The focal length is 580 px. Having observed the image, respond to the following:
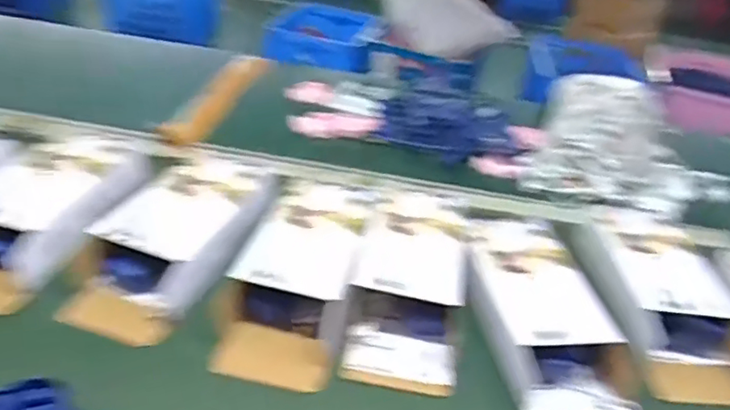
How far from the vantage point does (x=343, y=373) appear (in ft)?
1.672

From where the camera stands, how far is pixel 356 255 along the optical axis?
57.2 centimetres

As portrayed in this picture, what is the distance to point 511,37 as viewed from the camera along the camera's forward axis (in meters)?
2.528

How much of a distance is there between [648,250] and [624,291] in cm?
7.6

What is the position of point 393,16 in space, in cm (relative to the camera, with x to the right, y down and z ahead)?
(12.9, -85.9, 266.6)

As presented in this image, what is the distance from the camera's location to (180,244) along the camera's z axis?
555 millimetres

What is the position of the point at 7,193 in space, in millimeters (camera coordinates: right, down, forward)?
(-352, -11, 579)

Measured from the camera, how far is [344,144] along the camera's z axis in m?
0.851

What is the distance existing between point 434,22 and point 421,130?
6.024 feet

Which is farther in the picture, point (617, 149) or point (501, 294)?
point (617, 149)

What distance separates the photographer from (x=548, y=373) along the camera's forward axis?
51.7 centimetres

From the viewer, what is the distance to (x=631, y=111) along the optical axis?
830 millimetres

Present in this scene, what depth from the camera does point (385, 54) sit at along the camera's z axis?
2.169 m

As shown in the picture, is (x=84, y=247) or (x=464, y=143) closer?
(x=84, y=247)

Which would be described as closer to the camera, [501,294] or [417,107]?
[501,294]

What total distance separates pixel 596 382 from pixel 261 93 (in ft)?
2.188

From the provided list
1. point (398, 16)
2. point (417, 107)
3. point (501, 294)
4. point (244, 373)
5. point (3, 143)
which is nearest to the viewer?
point (244, 373)

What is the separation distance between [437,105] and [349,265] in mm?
441

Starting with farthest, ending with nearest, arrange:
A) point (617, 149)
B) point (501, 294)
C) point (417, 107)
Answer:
point (417, 107)
point (617, 149)
point (501, 294)

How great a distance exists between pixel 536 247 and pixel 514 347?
0.471 ft

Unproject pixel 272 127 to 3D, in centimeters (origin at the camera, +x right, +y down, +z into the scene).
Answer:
(-13.8, -11.5, 87.0)

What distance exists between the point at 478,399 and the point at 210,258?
0.286 m

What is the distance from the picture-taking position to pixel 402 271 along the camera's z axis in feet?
1.830
